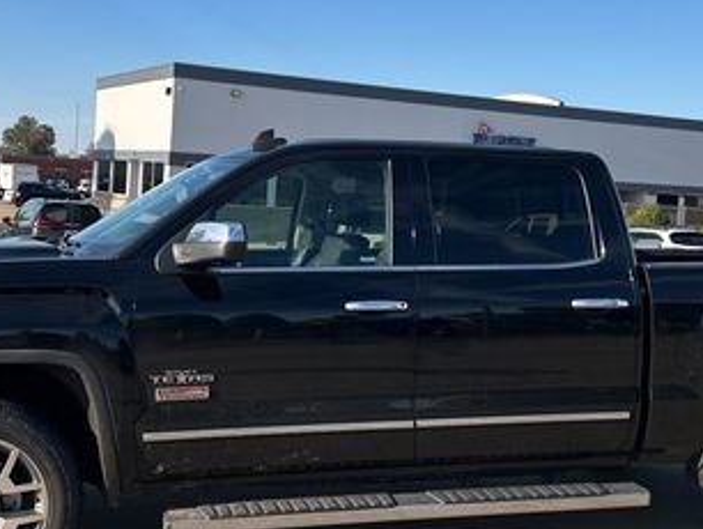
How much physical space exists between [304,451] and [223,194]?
1.12 metres

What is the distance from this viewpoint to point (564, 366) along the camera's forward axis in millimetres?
4822

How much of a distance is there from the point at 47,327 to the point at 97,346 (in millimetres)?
204

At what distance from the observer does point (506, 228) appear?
4.97 metres

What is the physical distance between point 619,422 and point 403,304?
1.17 meters

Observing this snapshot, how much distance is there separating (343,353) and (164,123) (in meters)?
41.2

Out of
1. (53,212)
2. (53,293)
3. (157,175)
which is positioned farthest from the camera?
(157,175)

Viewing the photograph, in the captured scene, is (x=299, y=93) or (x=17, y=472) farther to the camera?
(x=299, y=93)

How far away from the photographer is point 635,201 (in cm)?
5603

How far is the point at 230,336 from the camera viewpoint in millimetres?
4375

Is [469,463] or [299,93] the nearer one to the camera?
[469,463]

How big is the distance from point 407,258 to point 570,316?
2.51 ft

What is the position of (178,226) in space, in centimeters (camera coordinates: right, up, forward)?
(-71, 16, 450)

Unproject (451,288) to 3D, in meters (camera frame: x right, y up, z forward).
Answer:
(0.43, -0.10, 4.69)

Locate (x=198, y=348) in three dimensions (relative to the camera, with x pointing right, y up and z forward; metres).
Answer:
(-0.60, -0.33, 4.34)

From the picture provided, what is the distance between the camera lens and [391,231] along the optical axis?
4.80m

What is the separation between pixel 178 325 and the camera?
433 cm

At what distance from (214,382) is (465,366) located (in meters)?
1.07

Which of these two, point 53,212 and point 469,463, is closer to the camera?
point 469,463

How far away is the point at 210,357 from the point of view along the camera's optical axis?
14.3ft

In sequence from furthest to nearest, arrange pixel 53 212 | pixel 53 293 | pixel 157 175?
1. pixel 157 175
2. pixel 53 212
3. pixel 53 293

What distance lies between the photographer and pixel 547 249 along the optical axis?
500 centimetres

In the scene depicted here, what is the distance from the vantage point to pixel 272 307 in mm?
4437
